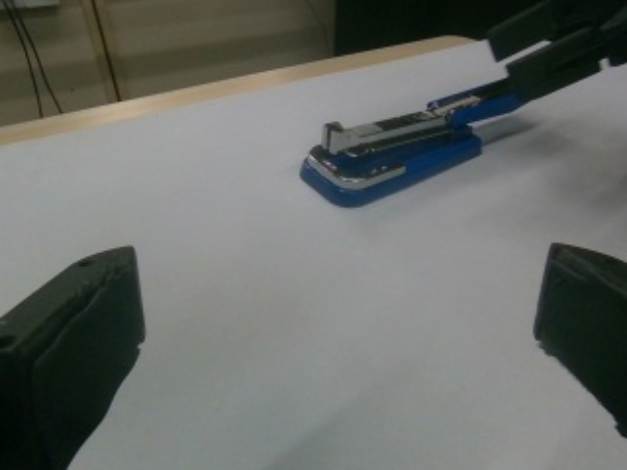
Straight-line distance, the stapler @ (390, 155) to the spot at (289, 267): 111 mm.
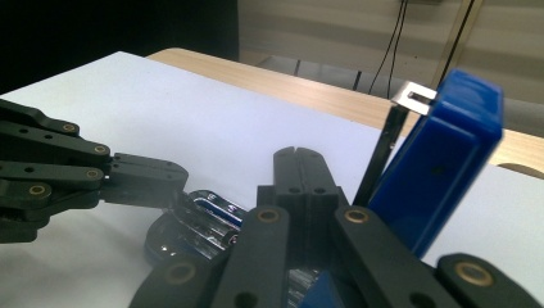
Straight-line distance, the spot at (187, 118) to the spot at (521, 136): 347 mm.
